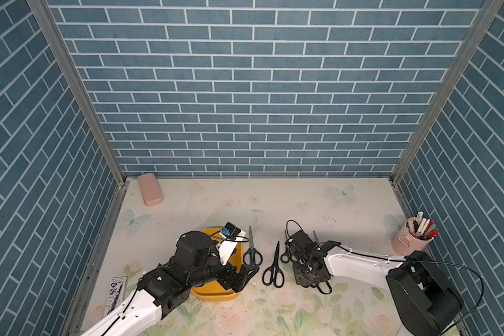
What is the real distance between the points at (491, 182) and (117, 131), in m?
1.22
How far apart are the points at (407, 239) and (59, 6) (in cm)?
122.2
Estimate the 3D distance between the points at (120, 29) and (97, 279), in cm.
76.4
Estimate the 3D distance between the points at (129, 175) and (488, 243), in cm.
128.5
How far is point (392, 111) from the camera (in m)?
1.03
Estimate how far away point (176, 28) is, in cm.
82.2
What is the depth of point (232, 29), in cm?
82.3
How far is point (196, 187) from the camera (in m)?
1.21
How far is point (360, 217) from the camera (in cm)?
112.1
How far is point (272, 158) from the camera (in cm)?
119.1
